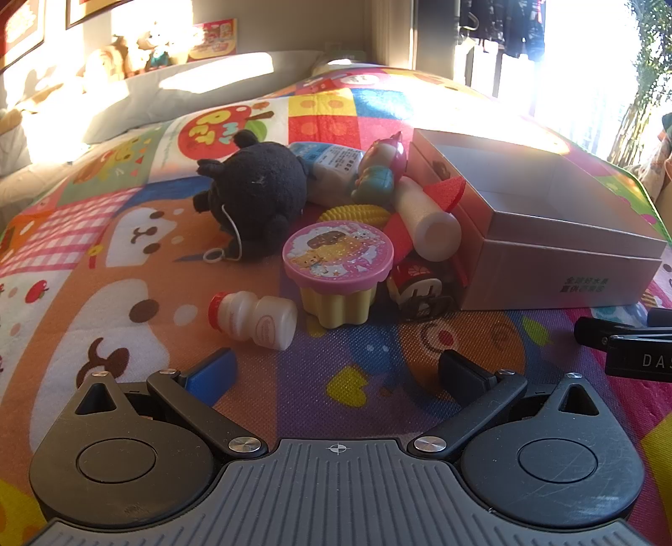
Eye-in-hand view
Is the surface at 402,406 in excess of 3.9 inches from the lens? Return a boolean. True
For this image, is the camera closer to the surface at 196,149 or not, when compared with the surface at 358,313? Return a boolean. False
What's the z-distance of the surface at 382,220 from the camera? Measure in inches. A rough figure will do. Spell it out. Nine inches.
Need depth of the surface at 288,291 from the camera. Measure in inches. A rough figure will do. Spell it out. Eight inches.
